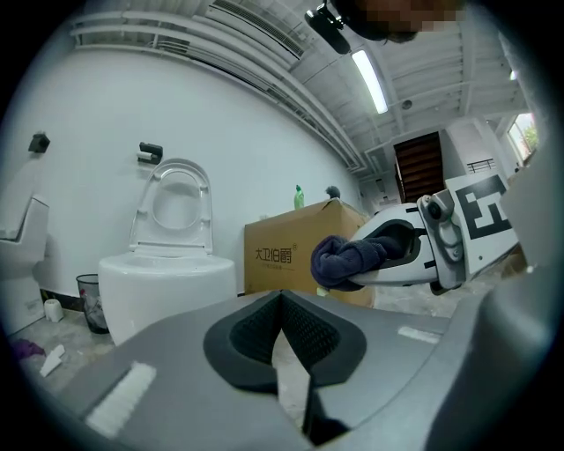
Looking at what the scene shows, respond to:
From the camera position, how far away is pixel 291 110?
1.81 meters

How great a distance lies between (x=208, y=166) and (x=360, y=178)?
4.70 metres

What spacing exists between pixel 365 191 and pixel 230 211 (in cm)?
491.3

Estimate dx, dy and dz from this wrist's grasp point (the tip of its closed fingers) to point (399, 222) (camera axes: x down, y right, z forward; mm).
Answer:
(-56, 126, 11)

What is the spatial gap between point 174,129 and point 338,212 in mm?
1299

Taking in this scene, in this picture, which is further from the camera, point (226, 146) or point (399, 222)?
point (226, 146)

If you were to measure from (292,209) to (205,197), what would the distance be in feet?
3.32

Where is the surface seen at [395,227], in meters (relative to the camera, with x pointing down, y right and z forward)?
(0.004, 0.134, 0.127)

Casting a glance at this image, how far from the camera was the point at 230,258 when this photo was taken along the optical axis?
37.53 inches

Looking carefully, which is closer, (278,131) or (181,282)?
(181,282)

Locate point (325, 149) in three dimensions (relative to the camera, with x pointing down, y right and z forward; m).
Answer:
(-1.591, 0.946, 2.516)

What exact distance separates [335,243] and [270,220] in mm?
663

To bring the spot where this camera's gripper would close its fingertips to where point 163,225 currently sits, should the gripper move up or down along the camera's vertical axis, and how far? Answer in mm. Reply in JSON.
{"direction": "up", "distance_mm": 50}

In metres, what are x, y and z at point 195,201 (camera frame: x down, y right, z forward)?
(-0.126, -0.467, 0.647)

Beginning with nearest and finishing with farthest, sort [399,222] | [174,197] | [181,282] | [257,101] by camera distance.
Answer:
[399,222], [181,282], [174,197], [257,101]

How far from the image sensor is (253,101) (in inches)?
53.29

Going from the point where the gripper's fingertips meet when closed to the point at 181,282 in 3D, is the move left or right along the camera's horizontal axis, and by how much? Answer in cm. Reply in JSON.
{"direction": "left", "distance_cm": 14.6}

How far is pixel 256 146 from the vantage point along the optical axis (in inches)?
50.41

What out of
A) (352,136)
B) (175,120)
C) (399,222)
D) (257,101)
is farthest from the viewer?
(352,136)

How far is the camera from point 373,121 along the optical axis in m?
1.95

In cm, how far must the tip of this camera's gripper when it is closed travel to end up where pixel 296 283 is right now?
53.2

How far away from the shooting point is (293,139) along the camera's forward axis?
1.76 meters

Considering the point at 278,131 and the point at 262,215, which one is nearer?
the point at 262,215

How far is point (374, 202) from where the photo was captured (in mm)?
4243

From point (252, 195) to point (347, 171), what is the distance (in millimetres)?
3222

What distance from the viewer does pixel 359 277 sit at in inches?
4.96

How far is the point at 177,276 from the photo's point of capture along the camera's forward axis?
148 mm
